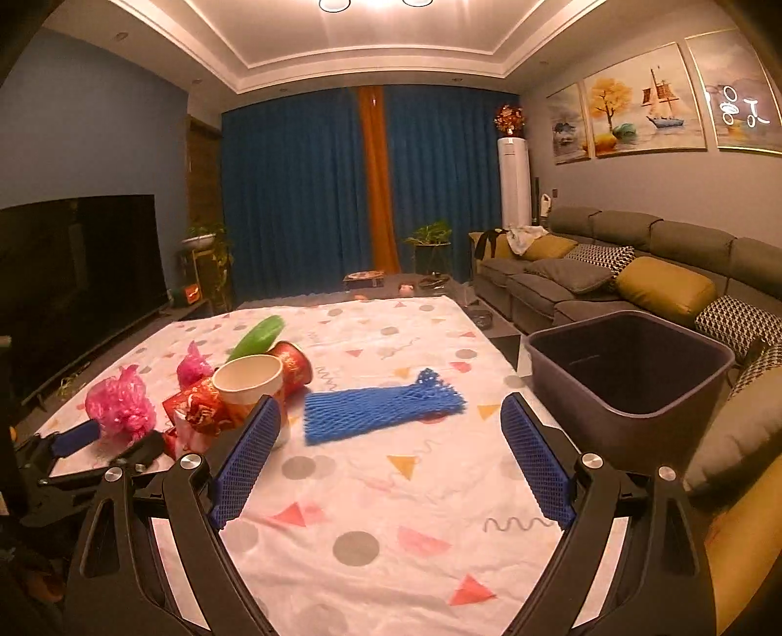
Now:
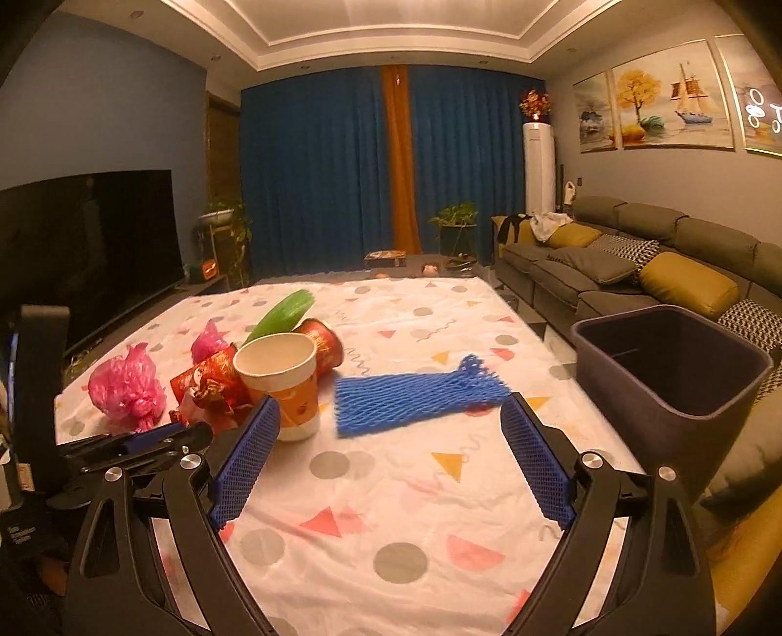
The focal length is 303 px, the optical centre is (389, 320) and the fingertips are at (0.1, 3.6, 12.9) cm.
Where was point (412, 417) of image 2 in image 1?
[371, 426]
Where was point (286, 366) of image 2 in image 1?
[258, 384]
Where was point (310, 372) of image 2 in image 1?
[276, 389]
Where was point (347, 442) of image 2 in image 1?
[314, 449]
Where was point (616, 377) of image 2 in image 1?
[563, 384]
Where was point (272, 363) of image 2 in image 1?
[246, 382]
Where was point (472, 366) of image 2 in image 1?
[429, 379]
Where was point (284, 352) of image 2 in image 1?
[255, 372]
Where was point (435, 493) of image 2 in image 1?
[389, 491]
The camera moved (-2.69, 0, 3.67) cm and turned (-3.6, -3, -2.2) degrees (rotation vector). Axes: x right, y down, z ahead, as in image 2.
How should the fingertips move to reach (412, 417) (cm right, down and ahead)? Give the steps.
Same point in image 1: (371, 426)
Lens distortion: small
Without the rotation = (371, 426) rotated by (3.6, 3, 2.2) degrees = (383, 404)
Disparity in x = 383 - 412 = -29 px
Pixels from centre = 383 - 389 = -6 px
Depth = (focal length * move right - pixels from centre * move ahead) / disparity = (303 * (-2.69) - (-6) * 3.67) / (-29) = (-815.07 - (-22.02)) / (-29) = -793.05 / (-29) = 27.3 cm
Right of the camera ~ 2.2 cm
Down from the camera ~ 9.1 cm
From the fingertips = (right, down, depth) - fingertips = (2.2, 9.1, 27.3) - (0.1, 3.6, 12.9) = (2.1, 5.5, 14.4) cm
Would closing now pinch that exact spot? no
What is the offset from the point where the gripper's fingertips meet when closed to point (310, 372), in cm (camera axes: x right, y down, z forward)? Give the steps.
Same point in image 1: (276, 389)
Lens distortion: too large to triangulate
Estimated depth ~ 23.0 cm
Right of the camera ~ -6.2 cm
Down from the camera ~ 4.1 cm
From the fingertips = (right, down, depth) - fingertips = (-6.2, 4.1, 23.0) - (0.1, 3.6, 12.9) = (-6.3, 0.5, 10.1) cm
Would closing now pinch that exact spot? no
